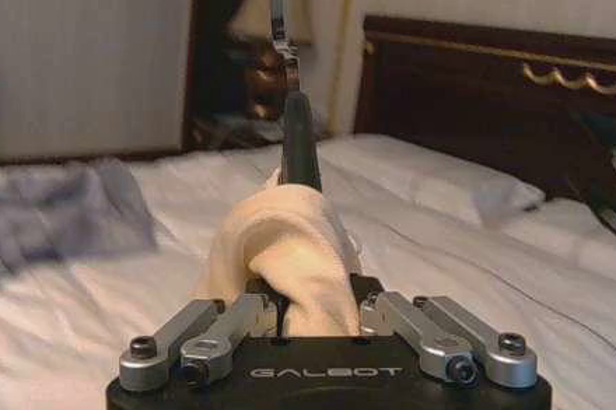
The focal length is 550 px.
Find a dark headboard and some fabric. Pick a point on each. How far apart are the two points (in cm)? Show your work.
Dark headboard: pixel (475, 93), depth ≈ 215.1 cm
Fabric: pixel (83, 211), depth ≈ 119.6 cm
Difference in the image plane ≈ 125.4 cm
Depth difference = 215.1 − 119.6 = 95.5 cm
Distance = √(difference in the image plane² + depth difference²) = √(125.4² + 95.5²) = 157.6 cm
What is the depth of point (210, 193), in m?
1.69
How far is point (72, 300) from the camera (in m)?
0.98
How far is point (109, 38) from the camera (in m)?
3.64
